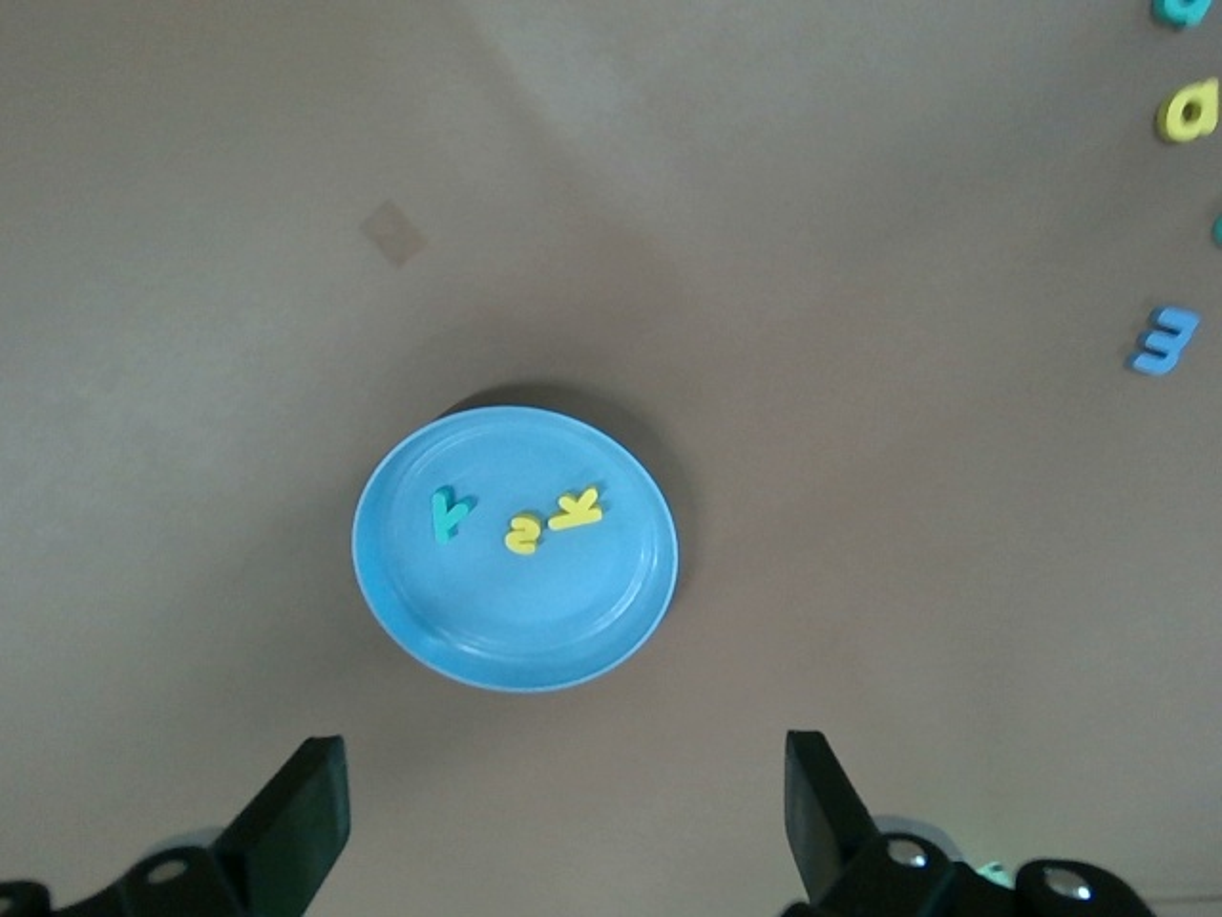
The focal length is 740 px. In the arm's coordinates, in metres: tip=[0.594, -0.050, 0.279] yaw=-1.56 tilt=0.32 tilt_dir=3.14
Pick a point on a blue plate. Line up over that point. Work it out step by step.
Blue plate: pixel (518, 623)
Going straight down, the gripper lands at: (599, 372)
Error right in the image ≈ -0.059 m
Error up in the image ≈ -0.168 m
Image right, in the arm's axes = (cos(yaw), sin(yaw)) = (cos(-1.56), sin(-1.56)) = (0.011, -1.000)
Image up, in the arm's axes = (-sin(yaw), cos(yaw)) = (1.000, 0.011)
Move = error right × image right + error up × image up = -0.059 × (0.011, -1.000) + (-0.168) × (1.000, 0.011) = (-0.169, 0.057) m
New position = tip + move = (0.594, -0.050) + (-0.169, 0.057) = (0.425, 0.007) m
Distance to move = √((-0.169)² + 0.057²) = 0.178 m
Lined up to begin with (within 0.02 m)? 0.178 ≥ 0.02, so no
